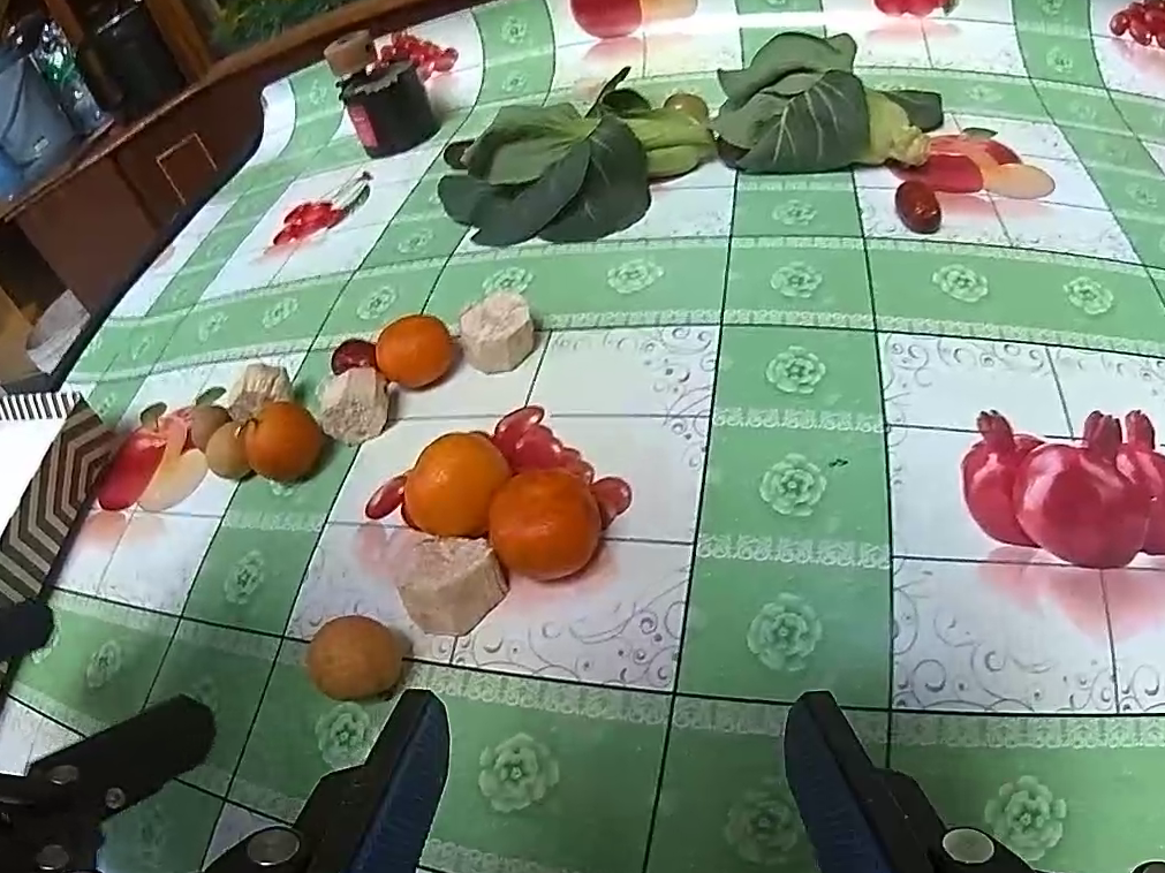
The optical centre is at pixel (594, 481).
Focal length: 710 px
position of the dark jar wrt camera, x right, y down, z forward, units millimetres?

[-146, -285, 391]

